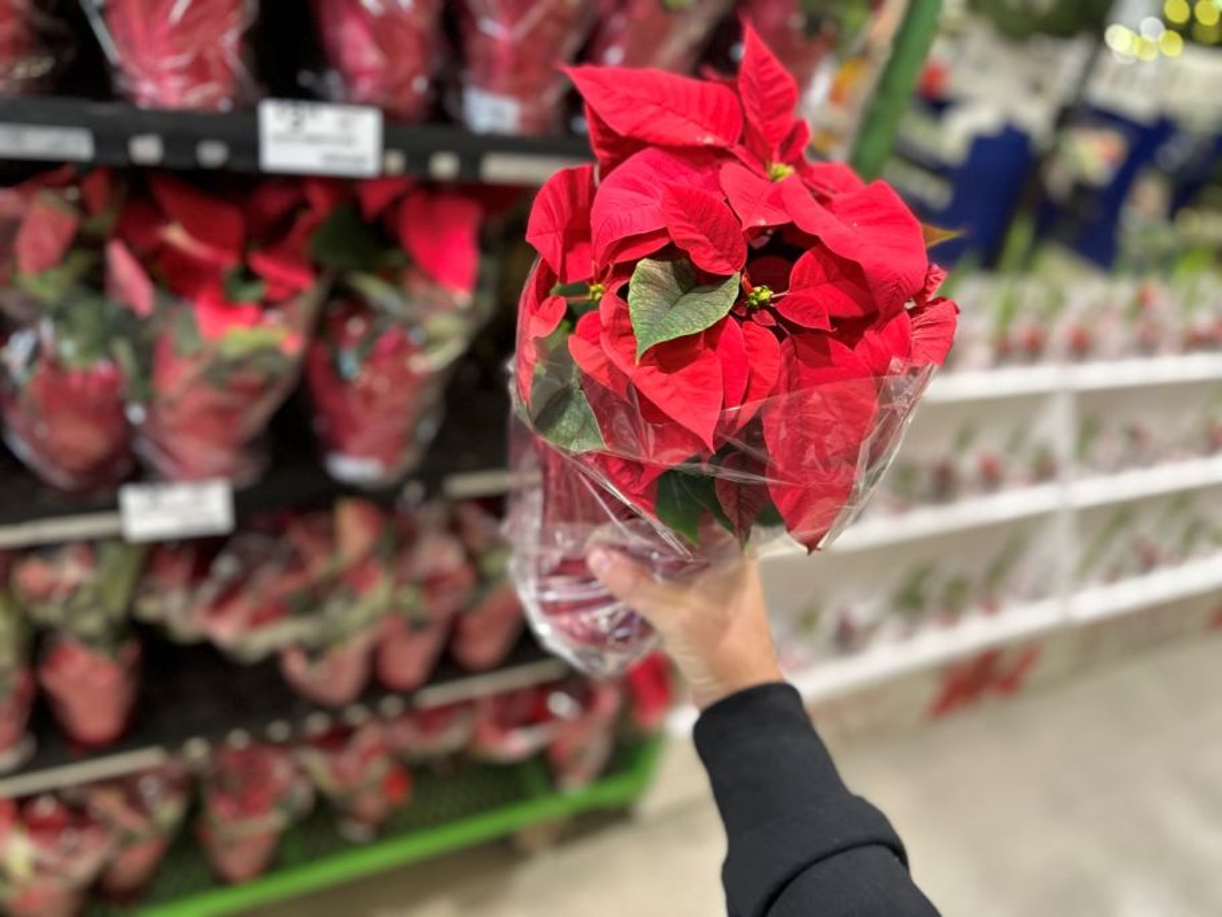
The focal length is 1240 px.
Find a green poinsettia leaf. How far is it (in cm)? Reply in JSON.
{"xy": [563, 405], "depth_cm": 70.3}
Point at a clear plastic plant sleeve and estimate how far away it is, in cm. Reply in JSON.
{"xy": [675, 483], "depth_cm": 71.6}
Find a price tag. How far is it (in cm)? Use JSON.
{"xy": [319, 138], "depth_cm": 96.1}
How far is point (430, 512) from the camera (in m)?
1.356
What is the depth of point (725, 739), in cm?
84.4
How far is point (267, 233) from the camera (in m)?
1.067
